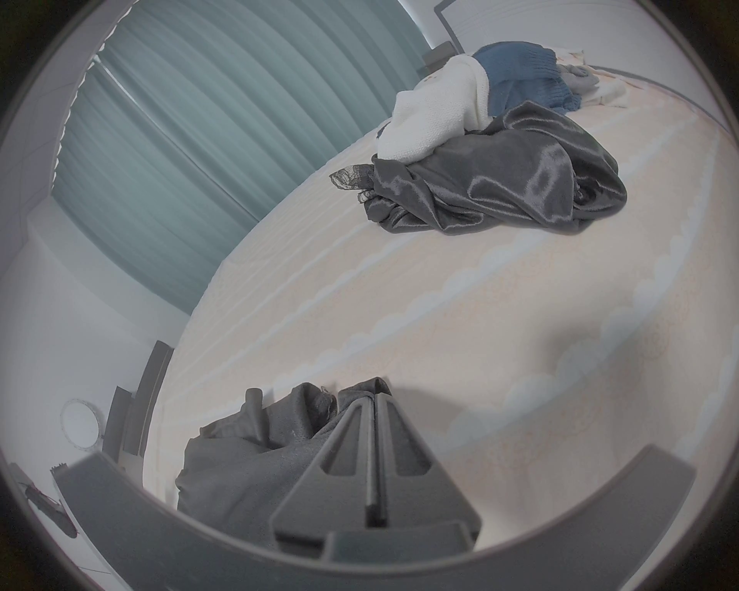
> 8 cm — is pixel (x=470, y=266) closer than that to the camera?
No
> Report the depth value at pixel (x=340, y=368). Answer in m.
0.140
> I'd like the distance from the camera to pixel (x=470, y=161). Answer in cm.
12.3
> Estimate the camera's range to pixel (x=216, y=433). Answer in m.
0.158
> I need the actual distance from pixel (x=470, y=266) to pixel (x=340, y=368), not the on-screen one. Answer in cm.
11.6
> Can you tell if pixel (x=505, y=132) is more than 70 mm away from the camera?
Yes
